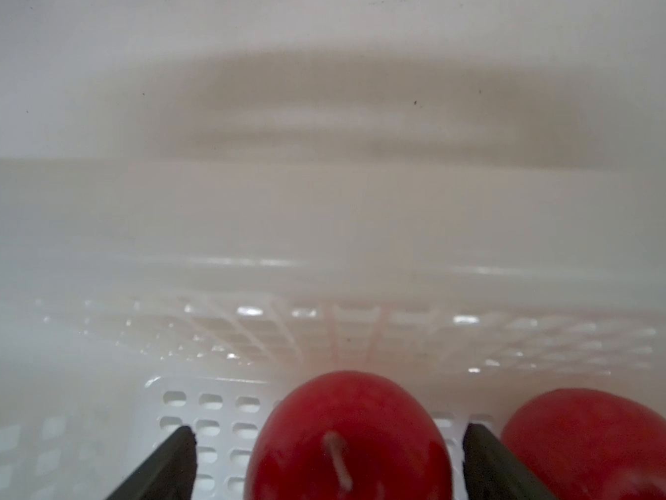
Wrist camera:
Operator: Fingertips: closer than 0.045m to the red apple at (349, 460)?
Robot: yes
